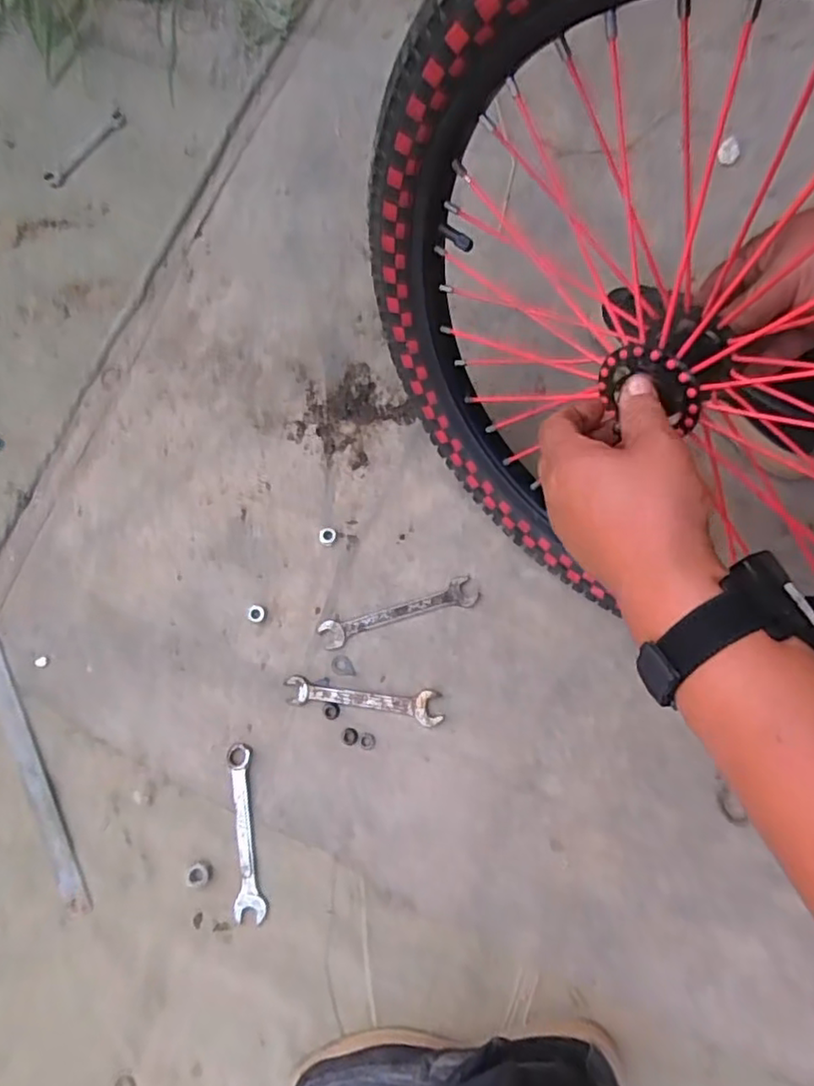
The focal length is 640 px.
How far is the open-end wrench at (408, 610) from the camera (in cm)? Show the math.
Opposite edges: (322, 639), (477, 589)
Real size across the line of sight ≈ 16.0 cm
Size in the image = √((477 − 322)² + (639 − 589)²) = 163 px
Depth = focal length × real size / size in the image = 640 × 16.0 / 163 = 62.8 cm
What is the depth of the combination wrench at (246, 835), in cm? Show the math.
Opposite edges: (248, 746), (256, 925)
Real size across the line of sight ≈ 16.6 cm
Size in the image = √((256 − 248)² + (925 − 746)²) = 179 px
Depth = focal length × real size / size in the image = 640 × 16.6 / 179 = 59.4 cm
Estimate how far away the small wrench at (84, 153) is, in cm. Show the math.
Opposite edges: (48, 184), (125, 114)
Real size across the line of sight ≈ 12.0 cm
Size in the image = √((125 − 48)² + (184 − 114)²) = 104 px
Depth = focal length × real size / size in the image = 640 × 12.0 / 104 = 73.8 cm
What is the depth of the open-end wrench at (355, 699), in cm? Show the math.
Opposite edges: (291, 698), (443, 715)
Real size across the line of sight ≈ 14.6 cm
Size in the image = √((443 − 291)² + (715 − 698)²) = 153 px
Depth = focal length × real size / size in the image = 640 × 14.6 / 153 = 61.1 cm
